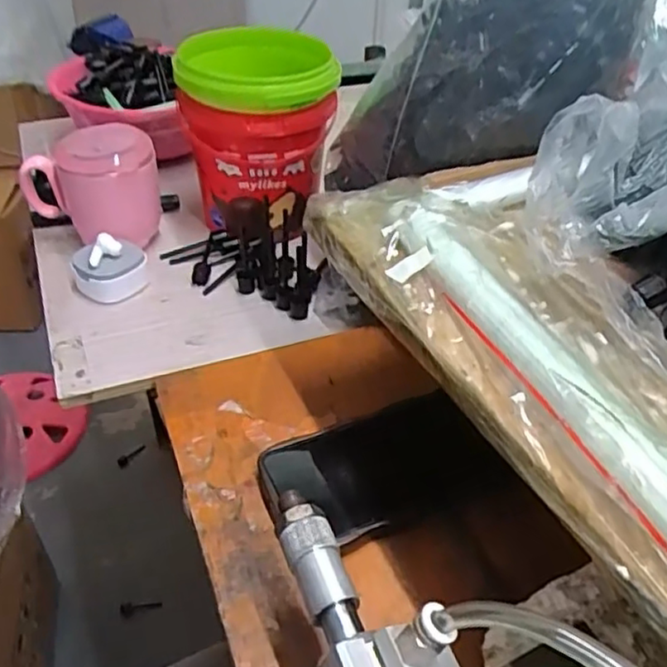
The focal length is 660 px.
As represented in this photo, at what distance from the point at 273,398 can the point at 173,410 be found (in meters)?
0.07

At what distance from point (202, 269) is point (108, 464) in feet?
2.87

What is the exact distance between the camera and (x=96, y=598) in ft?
3.62

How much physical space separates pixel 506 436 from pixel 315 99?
14.30 inches

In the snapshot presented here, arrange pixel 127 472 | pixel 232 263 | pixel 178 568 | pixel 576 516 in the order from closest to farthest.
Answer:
pixel 576 516
pixel 232 263
pixel 178 568
pixel 127 472

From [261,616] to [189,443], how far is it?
0.412 ft

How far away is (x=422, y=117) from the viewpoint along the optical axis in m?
0.42

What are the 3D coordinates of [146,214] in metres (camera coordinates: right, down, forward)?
(-0.162, -0.103, 0.575)

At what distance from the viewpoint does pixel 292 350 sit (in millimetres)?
498

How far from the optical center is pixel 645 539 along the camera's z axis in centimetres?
21.6

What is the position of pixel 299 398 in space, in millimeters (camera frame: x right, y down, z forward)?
(-23, 45, 458)

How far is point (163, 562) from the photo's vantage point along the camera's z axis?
1.13m

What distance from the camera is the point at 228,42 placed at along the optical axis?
0.58 meters

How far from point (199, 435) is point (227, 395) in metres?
0.04

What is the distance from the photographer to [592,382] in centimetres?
26.1

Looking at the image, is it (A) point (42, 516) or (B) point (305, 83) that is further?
(A) point (42, 516)

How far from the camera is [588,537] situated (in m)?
0.23

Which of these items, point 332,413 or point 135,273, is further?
point 135,273

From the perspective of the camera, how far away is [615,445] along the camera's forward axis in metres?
0.24

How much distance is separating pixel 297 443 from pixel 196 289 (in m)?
0.20

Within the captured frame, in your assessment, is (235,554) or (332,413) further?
(332,413)

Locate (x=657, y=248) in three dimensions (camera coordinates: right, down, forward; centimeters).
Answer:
(16.8, -4.4, 34.4)

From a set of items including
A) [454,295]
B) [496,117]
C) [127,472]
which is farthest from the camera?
[127,472]
